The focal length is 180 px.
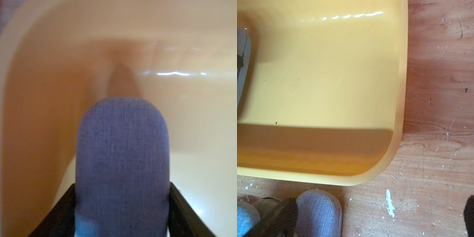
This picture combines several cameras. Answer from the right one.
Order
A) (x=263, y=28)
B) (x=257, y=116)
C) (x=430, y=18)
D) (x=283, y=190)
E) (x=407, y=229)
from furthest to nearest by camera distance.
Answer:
(x=263, y=28), (x=257, y=116), (x=283, y=190), (x=430, y=18), (x=407, y=229)

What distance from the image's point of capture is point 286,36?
1.096ft

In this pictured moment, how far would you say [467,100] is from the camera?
0.202m

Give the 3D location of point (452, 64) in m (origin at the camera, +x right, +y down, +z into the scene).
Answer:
(0.131, -0.068, 0.218)

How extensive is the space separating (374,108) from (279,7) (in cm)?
22.9

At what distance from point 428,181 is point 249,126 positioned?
0.939ft

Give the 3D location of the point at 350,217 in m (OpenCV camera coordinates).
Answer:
(-0.004, 0.114, 0.231)

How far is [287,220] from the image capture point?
0.316ft

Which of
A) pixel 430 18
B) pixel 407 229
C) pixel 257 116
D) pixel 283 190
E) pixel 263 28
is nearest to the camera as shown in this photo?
pixel 407 229

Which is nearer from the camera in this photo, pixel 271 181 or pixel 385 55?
pixel 385 55

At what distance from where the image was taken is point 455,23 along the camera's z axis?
22.7cm

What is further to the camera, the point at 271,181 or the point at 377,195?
the point at 271,181

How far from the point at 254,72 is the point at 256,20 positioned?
9.2 cm

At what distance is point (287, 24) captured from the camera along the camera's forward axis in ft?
1.091

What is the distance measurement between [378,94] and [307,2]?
181 mm

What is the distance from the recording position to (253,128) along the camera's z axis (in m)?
0.315

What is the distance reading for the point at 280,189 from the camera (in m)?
0.277

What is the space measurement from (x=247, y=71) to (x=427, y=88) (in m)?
0.318

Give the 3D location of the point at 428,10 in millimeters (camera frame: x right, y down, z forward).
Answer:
(111, -152, 246)

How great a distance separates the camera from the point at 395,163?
0.728 ft

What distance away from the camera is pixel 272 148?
0.961 ft

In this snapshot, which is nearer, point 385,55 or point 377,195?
point 377,195

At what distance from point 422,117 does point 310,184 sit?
6.80 inches
